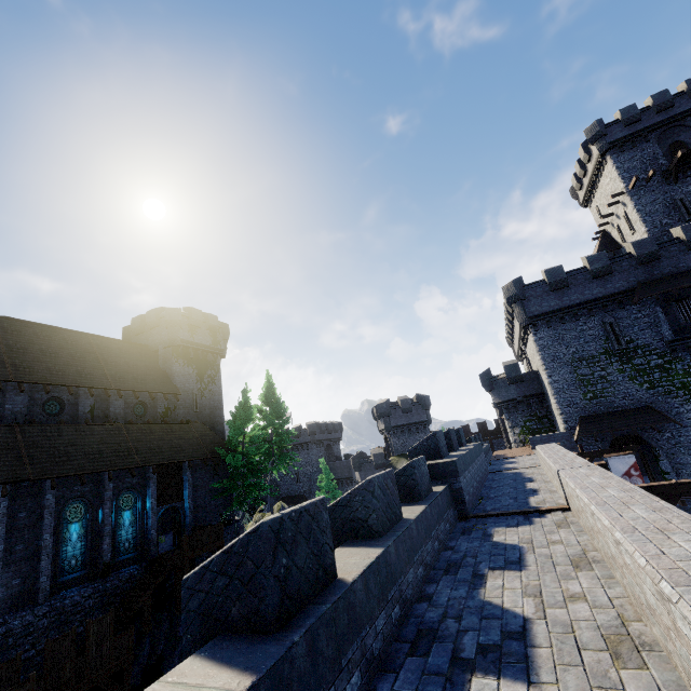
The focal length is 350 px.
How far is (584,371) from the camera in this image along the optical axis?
2669 centimetres

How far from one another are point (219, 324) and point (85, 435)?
18422 millimetres

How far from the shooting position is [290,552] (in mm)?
3744

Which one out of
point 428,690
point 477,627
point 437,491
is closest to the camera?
point 428,690

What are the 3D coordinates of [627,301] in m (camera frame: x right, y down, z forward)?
(21.54, -3.34, 26.36)

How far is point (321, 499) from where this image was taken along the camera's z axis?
15.0 feet

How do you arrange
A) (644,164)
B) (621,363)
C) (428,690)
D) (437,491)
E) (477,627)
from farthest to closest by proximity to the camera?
(644,164)
(621,363)
(437,491)
(477,627)
(428,690)

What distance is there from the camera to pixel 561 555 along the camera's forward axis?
647 centimetres

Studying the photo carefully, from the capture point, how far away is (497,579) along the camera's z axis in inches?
237

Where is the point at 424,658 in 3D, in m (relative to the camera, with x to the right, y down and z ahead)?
(0.97, 3.82, 4.23)

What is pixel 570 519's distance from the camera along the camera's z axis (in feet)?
27.9

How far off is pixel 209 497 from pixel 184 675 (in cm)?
2877

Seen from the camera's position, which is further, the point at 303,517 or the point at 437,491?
the point at 437,491

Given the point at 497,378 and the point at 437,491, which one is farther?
the point at 497,378

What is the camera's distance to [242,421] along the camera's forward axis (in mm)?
28938

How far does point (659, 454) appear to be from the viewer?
2381 cm

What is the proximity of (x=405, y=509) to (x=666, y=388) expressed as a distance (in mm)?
26984

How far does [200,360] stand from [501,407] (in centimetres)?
3088

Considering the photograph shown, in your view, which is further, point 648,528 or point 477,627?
point 477,627

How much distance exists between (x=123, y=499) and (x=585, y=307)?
118 feet

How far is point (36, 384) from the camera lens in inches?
875

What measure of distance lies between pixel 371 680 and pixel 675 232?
34932mm

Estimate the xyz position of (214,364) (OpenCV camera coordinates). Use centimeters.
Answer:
(-1399, 201, 3684)
